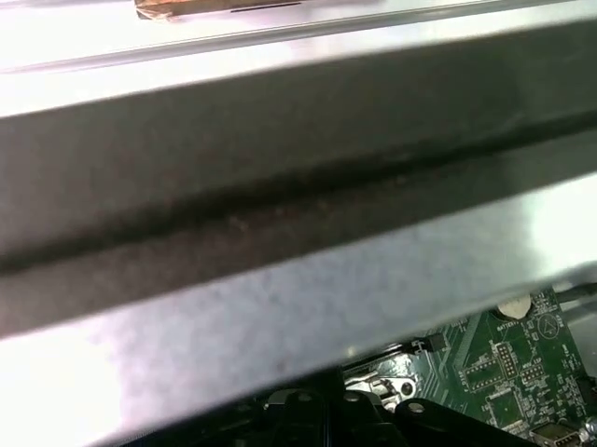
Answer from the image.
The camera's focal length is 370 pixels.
I'd like the distance from the camera to the spot at pixel (x=314, y=419). Reply in plain English. Answer: Judging by eye, the spot at pixel (x=314, y=419) is 0.080 m from the camera.
Depth estimate for the spot at pixel (x=434, y=390), please. Reply in plain English. Answer: The estimated depth of the spot at pixel (x=434, y=390) from the camera is 0.173 m.
Estimate how far from the lens the spot at pixel (x=474, y=372) is. Reply in plain English. Answer: The spot at pixel (x=474, y=372) appears at a camera distance of 0.178 m.
Need depth of the spot at pixel (x=471, y=341) from the camera. Reply in plain English. Answer: In camera coordinates, the spot at pixel (x=471, y=341) has a depth of 0.181 m.
How far back from the lens is the spot at pixel (x=526, y=331)? Reply in plain English. Answer: The distance from the camera to the spot at pixel (x=526, y=331) is 0.188 m.
